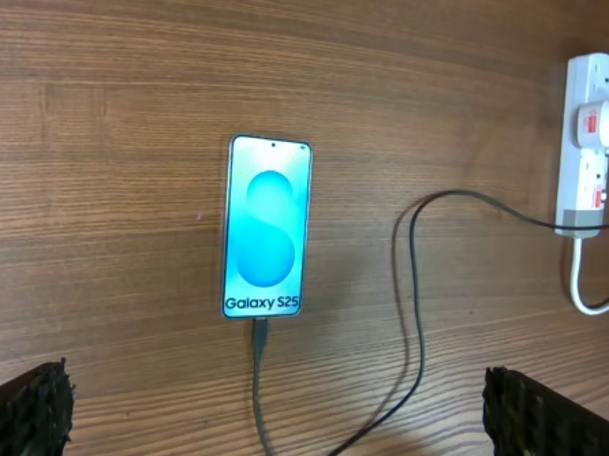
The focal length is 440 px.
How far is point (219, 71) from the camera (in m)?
0.340
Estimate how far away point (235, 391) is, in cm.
37.2
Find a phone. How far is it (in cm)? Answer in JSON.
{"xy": [272, 163], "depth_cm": 35.6}
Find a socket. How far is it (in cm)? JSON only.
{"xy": [581, 200], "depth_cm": 50.1}
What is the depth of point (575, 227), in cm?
50.7
